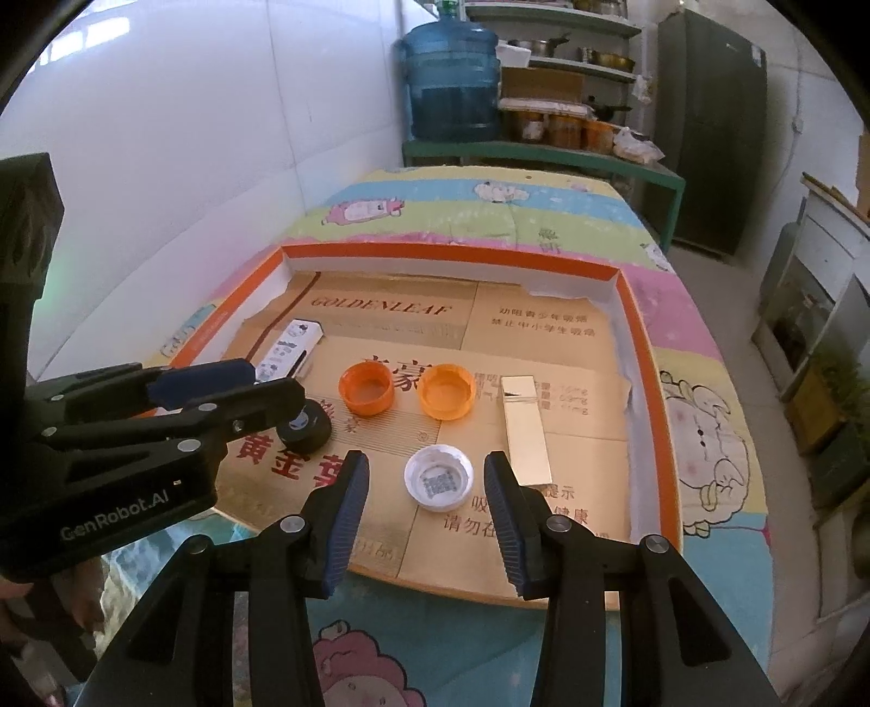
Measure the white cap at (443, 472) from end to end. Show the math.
True size ≈ 3.0 cm
Edge pixels: (416, 500), (463, 453)
Apparent size = √((463 - 416)² + (500 - 453)²) = 66 px
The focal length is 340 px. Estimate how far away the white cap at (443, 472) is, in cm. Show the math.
Depth = focal length × true size / apparent size = 340 × 3.0 / 66 = 15.5 cm
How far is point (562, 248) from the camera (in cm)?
30.9
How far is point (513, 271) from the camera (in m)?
0.247
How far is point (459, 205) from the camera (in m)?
0.403
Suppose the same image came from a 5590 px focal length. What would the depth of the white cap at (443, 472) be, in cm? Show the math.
Depth = focal length × true size / apparent size = 5590 × 3.0 / 66 = 254.1 cm
